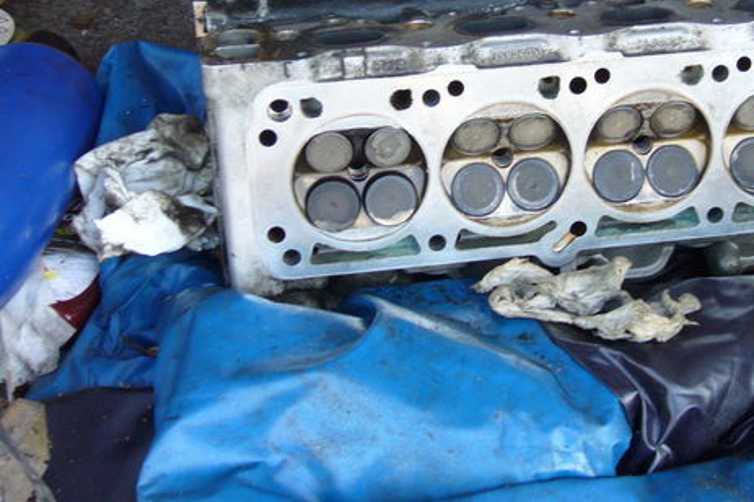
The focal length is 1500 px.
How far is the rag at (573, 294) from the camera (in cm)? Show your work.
Edge pixels: (483, 276), (695, 323)
Actual span ≈ 13.8 cm
Apparent span = √((695 − 483)² + (323 − 276)²) = 217 px
Distance from the camera = focal length × actual span ÷ apparent span = 1500 × 13.8 ÷ 217 = 95.4 cm
